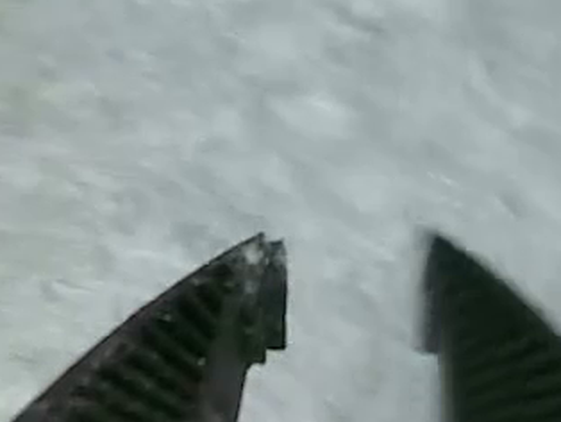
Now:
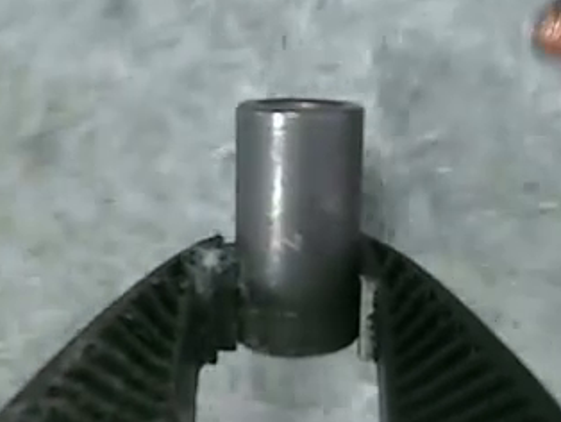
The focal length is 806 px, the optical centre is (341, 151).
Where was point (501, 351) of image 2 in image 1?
on the gripper
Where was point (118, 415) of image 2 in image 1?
on the gripper
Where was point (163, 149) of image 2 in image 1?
out of view
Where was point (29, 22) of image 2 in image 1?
out of view
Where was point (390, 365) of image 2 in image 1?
on the gripper
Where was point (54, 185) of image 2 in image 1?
out of view
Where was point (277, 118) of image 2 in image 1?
out of view
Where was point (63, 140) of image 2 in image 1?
out of view
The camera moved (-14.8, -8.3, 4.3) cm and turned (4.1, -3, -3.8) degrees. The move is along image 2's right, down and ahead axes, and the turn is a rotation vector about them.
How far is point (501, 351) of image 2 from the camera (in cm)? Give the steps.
Match in image 1: it moves with the camera, so can't triangulate
Estimated depth ≈ 10.4 cm
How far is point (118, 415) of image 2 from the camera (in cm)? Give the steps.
Match in image 1: it moves with the camera, so can't triangulate
Estimated depth ≈ 9.2 cm
